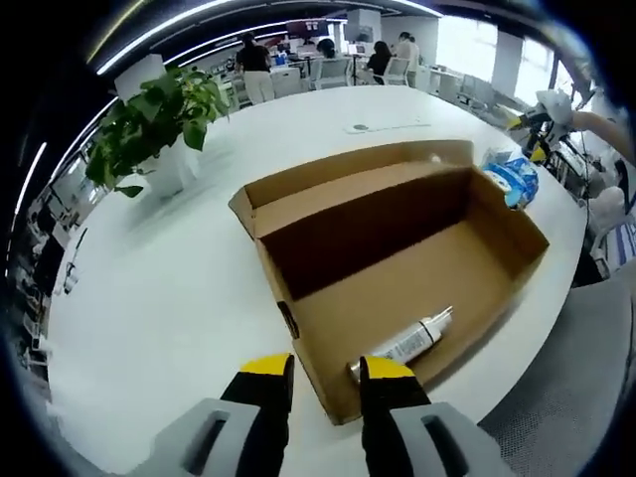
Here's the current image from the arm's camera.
the camera and the white tube at (405, 343) less than 4.9 inches apart? Write 1 for yes and 0 for no.
=> 0
Say the depth of the open cardboard shoe box at (397, 248). (in inches)
=> 10.1 inches
Would the point at (206, 237) be farther from the viewpoint than the point at (436, 271)? Write 1 for yes and 0 for no.
=> 1
How far does the point at (451, 336) lie from the point of view of this shot (inches)?
=> 7.6 inches
Which one is farther, camera-wise: the point at (253, 144) or the point at (253, 380)?
=> The point at (253, 144)
From the camera, how far is the point at (239, 190) (inches)?
=> 9.9 inches
